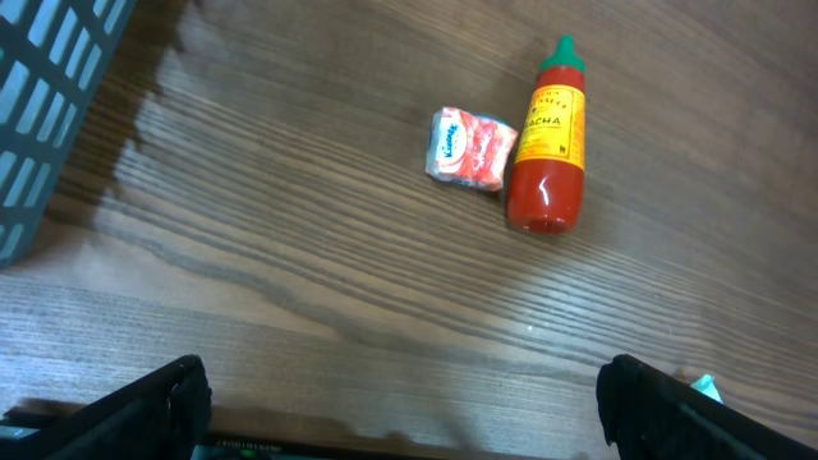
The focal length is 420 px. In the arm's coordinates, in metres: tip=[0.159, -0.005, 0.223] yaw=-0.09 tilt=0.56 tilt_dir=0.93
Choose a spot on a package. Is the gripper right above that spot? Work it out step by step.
Package: pixel (473, 139)
Spot straight below the gripper: (311, 277)
Error right in the picture: about 0.124 m
Error up in the picture: about 0.111 m
Picture right, in the arm's axes = (cos(yaw), sin(yaw)) = (cos(-0.09), sin(-0.09)) = (0.996, -0.090)
Picture up, in the arm's axes = (-sin(yaw), cos(yaw)) = (0.090, 0.996)
Move = error right * picture right + error up * picture up = 0.124 * (0.996, -0.090) + 0.111 * (0.090, 0.996) = (0.133, 0.099) m
New position = tip + move = (0.159, -0.005) + (0.133, 0.099) = (0.292, 0.094) m
Length of the move = sqrt(0.133^2 + 0.099^2) = 0.166 m
Lined up (within 0.02 m)? 0.166 >= 0.02, so no
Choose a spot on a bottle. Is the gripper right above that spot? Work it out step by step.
Bottle: pixel (546, 184)
Spot straight below the gripper: (311, 277)
Error right in the picture: about 0.180 m
Error up in the picture: about 0.074 m
Picture right, in the arm's axes = (cos(yaw), sin(yaw)) = (cos(-0.09), sin(-0.09)) = (0.996, -0.090)
Picture up, in the arm's axes = (-sin(yaw), cos(yaw)) = (0.090, 0.996)
Move = error right * picture right + error up * picture up = 0.180 * (0.996, -0.090) + 0.074 * (0.090, 0.996) = (0.186, 0.058) m
New position = tip + move = (0.159, -0.005) + (0.186, 0.058) = (0.345, 0.053) m
Length of the move = sqrt(0.186^2 + 0.058^2) = 0.195 m
Lined up (within 0.02 m)? 0.195 >= 0.02, so no
